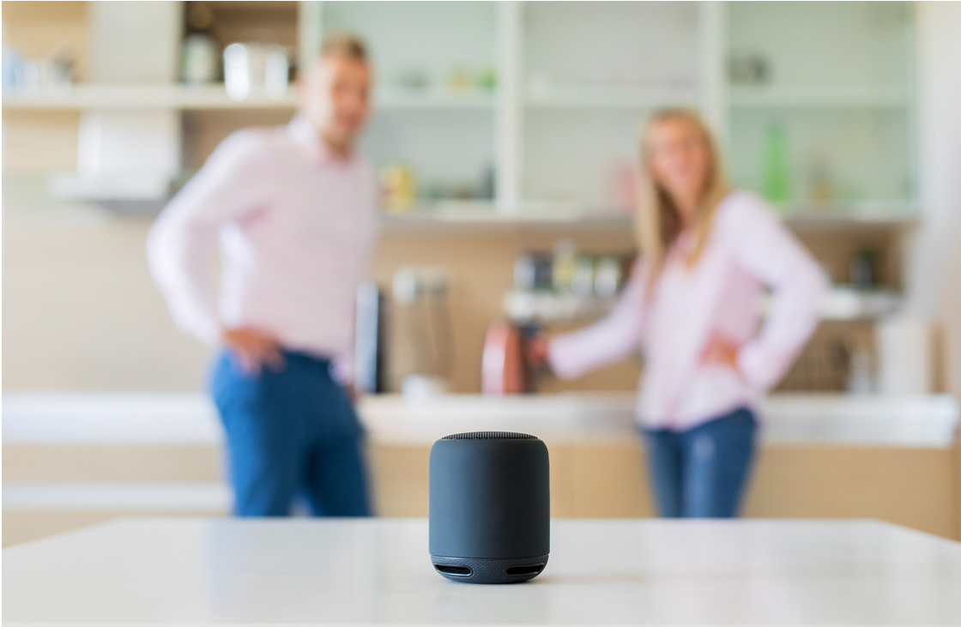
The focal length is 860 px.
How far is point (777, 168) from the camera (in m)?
2.697
